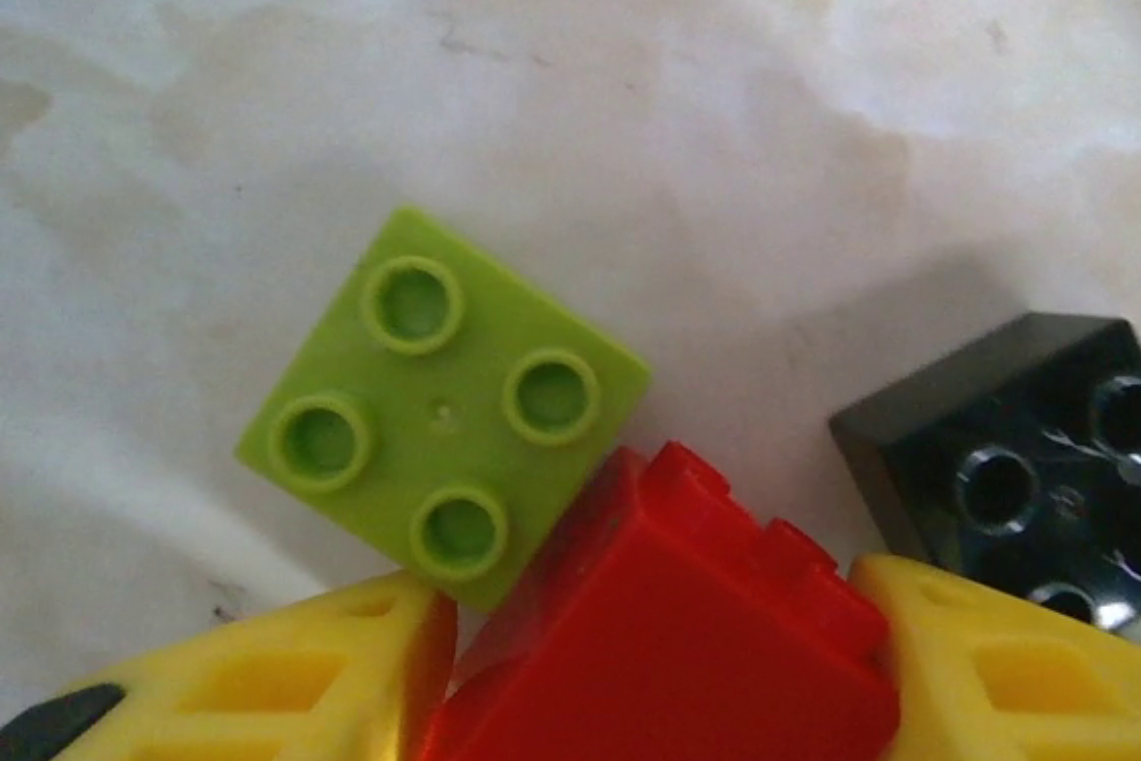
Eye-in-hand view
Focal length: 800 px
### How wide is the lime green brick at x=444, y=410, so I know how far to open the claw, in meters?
0.030 m

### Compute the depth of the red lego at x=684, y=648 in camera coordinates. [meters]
0.070 m

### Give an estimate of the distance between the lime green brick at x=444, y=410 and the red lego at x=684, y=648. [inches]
1.3 in

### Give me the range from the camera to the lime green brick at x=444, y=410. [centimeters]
8.0 cm

